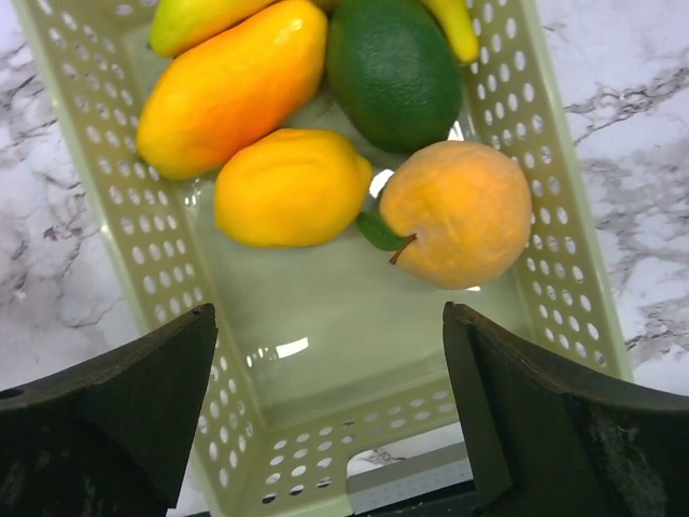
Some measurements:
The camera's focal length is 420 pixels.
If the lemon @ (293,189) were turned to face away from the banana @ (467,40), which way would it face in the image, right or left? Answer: left
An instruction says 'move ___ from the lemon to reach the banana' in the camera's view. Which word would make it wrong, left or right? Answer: left
